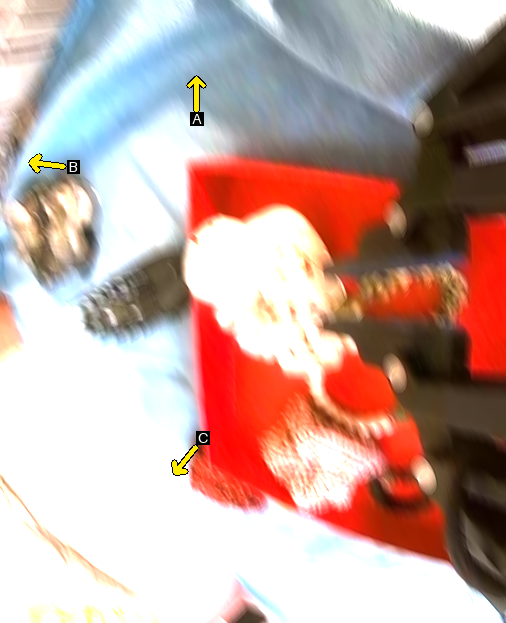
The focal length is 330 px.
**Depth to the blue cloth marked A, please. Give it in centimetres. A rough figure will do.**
Around 15 cm.

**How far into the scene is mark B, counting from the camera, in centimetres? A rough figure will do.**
Around 22 cm.

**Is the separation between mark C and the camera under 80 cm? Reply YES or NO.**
YES.

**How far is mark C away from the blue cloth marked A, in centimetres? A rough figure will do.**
Around 41 cm.

